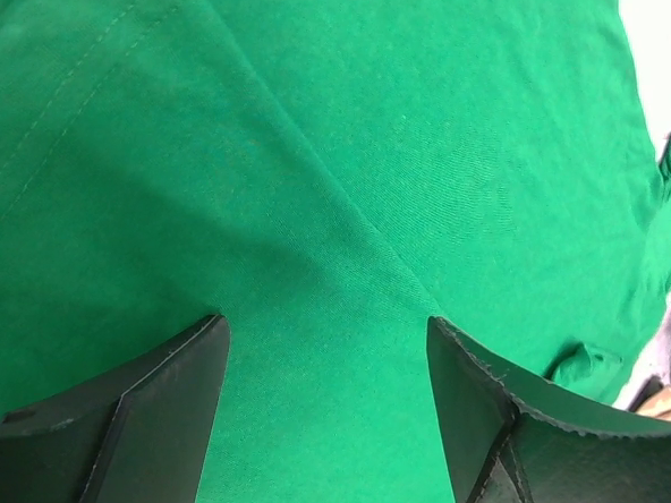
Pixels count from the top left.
More than 10 cm between the camera and the spot at pixel (465,238)? yes
how far away is the spot at pixel (382,175) from the camera in this shot
[cm] 16.8
how far away is the spot at pixel (465,238) from the spot at pixel (263,421)
[cm] 12.2
How much extra depth does the spot at pixel (385,491) have over the spot at pixel (263,421)? [cm] 6.0
So is the spot at pixel (458,91) further from the camera than 30 cm, would you say? no
Which of these is closer to the viewer: the spot at pixel (651,368) or the spot at pixel (33,51)? spot at pixel (33,51)
